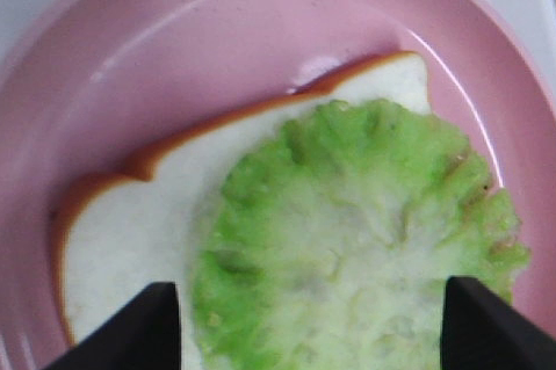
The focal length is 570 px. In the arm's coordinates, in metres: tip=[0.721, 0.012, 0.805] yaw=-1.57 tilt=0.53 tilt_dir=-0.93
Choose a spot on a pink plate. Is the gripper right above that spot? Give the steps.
Pink plate: pixel (216, 17)
Where the gripper would land: (239, 274)
Offset right in the picture: about -0.001 m
Offset up in the picture: about 0.075 m
Picture right, in the arm's axes = (cos(yaw), sin(yaw)) = (cos(-1.57), sin(-1.57)) = (0.001, -1.000)
Picture up, in the arm's axes = (-sin(yaw), cos(yaw)) = (1.000, 0.001)
Move = offset right * picture right + offset up * picture up = -0.001 * (0.001, -1.000) + 0.075 * (1.000, 0.001) = (0.075, 0.001) m
New position = tip + move = (0.721, 0.012) + (0.075, 0.001) = (0.796, 0.013) m
Length of the move = sqrt(0.075^2 + 0.001^2) = 0.075 m
Lined up (within 0.02 m)? 0.075 >= 0.02, so no
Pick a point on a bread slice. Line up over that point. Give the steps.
Bread slice: pixel (129, 226)
Where the gripper would land: (239, 274)
Offset right in the picture: about -0.028 m
Offset up in the picture: about 0.014 m
Picture right, in the arm's axes = (cos(yaw), sin(yaw)) = (cos(-1.57), sin(-1.57)) = (0.001, -1.000)
Picture up, in the arm's axes = (-sin(yaw), cos(yaw)) = (1.000, 0.001)
Move = offset right * picture right + offset up * picture up = -0.028 * (0.001, -1.000) + 0.014 * (1.000, 0.001) = (0.014, 0.028) m
New position = tip + move = (0.721, 0.012) + (0.014, 0.028) = (0.735, 0.040) m
Length of the move = sqrt(0.014^2 + 0.028^2) = 0.031 m
Already lined up (within 0.02 m)? 0.031 >= 0.02, so no
